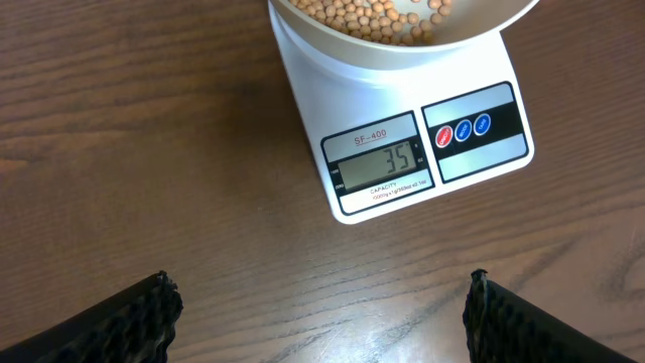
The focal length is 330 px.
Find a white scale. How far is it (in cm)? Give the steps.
Location: (419, 131)
Endpoints: (302, 116), (506, 51)
Apparent span = sqrt((506 - 302)^2 + (116 - 51)^2) = 214 px
Physical span ≈ 15.1 cm
Depth = focal length * physical span / apparent span = 330 * 15.1 / 214 = 23.3 cm
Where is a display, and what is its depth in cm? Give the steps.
Location: (388, 161)
Endpoints: (342, 176), (412, 154)
Apparent span = sqrt((412 - 342)^2 + (176 - 154)^2) = 73 px
Physical span ≈ 5.1 cm
Depth = focal length * physical span / apparent span = 330 * 5.1 / 73 = 23.1 cm
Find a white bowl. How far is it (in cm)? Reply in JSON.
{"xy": [373, 54], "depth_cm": 15.4}
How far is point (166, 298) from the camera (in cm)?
9.6
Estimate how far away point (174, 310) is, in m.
0.099
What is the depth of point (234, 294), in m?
0.230
